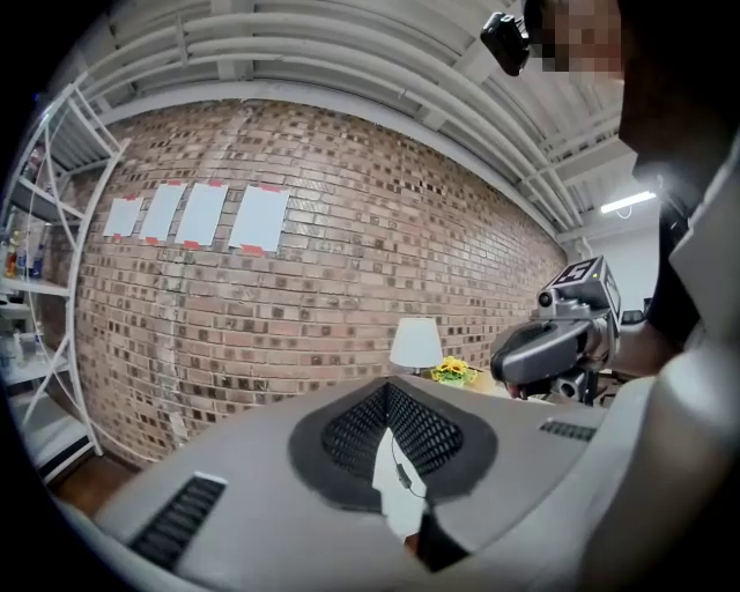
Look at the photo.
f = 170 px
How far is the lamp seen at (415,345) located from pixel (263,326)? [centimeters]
around 58.8 centimeters
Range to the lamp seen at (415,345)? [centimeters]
around 60.0 centimeters
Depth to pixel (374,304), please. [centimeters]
around 78.9 centimeters
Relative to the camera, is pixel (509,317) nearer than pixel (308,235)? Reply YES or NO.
NO
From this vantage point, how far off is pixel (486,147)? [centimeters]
around 118.7 centimeters
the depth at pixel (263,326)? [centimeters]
around 60.1 centimeters
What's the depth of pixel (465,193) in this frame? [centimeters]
around 113.8 centimeters
